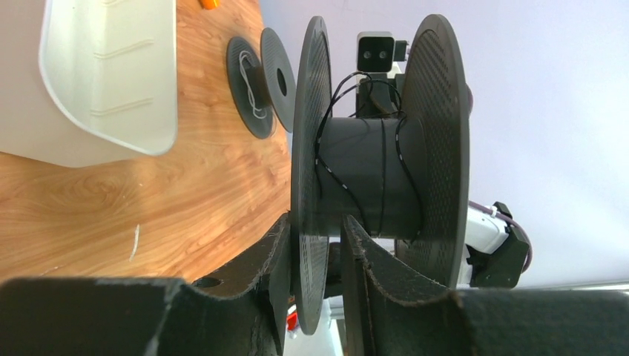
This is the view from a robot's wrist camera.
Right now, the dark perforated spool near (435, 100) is 8.1 cm from the gripper tips.
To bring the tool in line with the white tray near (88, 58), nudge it left.
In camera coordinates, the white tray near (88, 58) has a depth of 27.2 cm.
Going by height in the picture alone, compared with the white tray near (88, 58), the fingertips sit lower.
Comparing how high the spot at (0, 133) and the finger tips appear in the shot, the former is higher.
